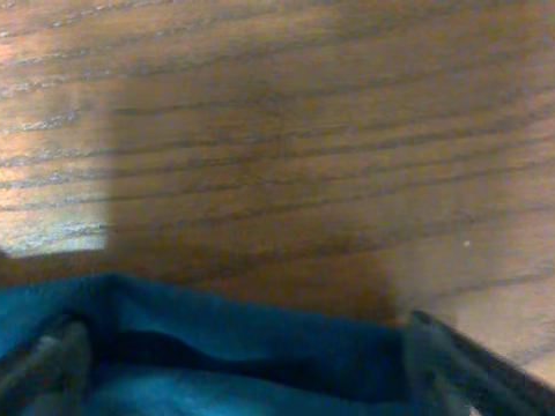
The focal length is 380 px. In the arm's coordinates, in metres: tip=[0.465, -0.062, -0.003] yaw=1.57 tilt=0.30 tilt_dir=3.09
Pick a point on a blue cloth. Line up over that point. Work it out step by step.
Blue cloth: pixel (199, 354)
Spot straight below the gripper: (243, 344)
Error right in the picture ≈ -0.011 m
Error up in the picture ≈ -0.003 m
Picture right, in the arm's axes = (cos(yaw), sin(yaw)) = (cos(1.57), sin(1.57)) = (0.001, 1.000)
Picture up, in the arm's axes = (-sin(yaw), cos(yaw)) = (-1.000, 0.001)
Move = error right * picture right + error up * picture up = -0.011 * (0.001, 1.000) + (-0.003) * (-1.000, 0.001) = (0.003, -0.011) m
Target = tip + move = (0.465, -0.062) + (0.003, -0.011) = (0.468, -0.073) m
Distance to move = sqrt(0.003^2 + (-0.011)^2) = 0.011 m
Lined up already (within 0.02 m)? 0.011 < 0.02, so yes
